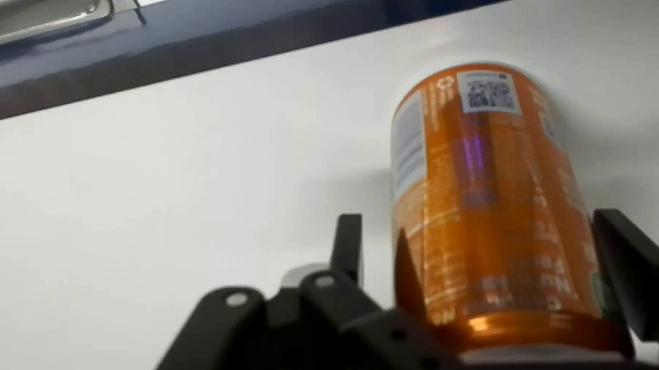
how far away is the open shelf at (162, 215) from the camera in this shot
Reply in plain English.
It's 24cm away.
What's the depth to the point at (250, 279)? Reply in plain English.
26cm, roughly.
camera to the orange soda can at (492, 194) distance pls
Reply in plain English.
That's 14cm.
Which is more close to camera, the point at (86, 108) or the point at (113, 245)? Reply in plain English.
That would be the point at (86, 108).
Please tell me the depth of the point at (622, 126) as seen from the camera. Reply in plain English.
It's about 18cm away.
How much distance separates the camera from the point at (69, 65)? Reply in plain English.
That's 20cm.
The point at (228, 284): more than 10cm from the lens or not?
Yes.
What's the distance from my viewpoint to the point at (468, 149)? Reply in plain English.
I'd say 15cm.
